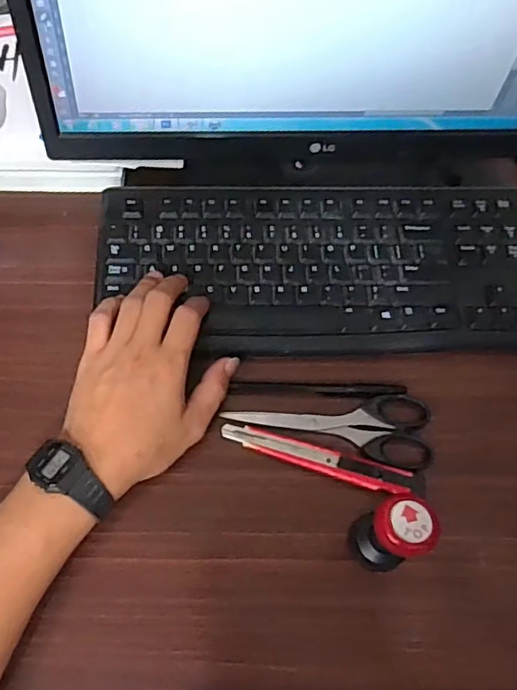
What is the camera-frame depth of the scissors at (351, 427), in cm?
43.1
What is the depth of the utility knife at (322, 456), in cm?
41.5
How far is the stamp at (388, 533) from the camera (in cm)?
36.1
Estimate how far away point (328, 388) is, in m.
0.444
